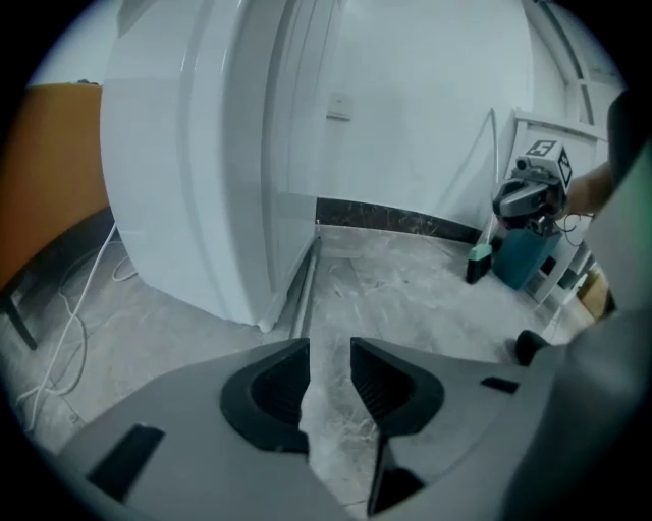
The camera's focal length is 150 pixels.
Operator: How far from the camera would you say the handle near (308, 285) is?
a) 4.0 inches
b) 6.5 inches
c) 2.4 inches
d) 10.7 inches
Robot: d) 10.7 inches
Operator: distance from camera to the spot at pixel (230, 139)?
a) 2.6 inches
b) 23.2 inches
c) 11.3 inches
d) 5.5 inches
Robot: a) 2.6 inches
Operator: Work out how far the spot at pixel (417, 238) is from the spot at pixel (377, 130).
a) 16.7 inches
b) 33.9 inches
Robot: a) 16.7 inches
Operator: How far does the spot at pixel (230, 139) sit from the spot at pixel (306, 133)?
a) 7.7 inches
b) 5.2 inches
Robot: b) 5.2 inches
Operator: Estimate how far from the lens the spot at pixel (384, 228) is.
a) 11.2 inches
b) 50.7 inches
c) 23.9 inches
Robot: c) 23.9 inches
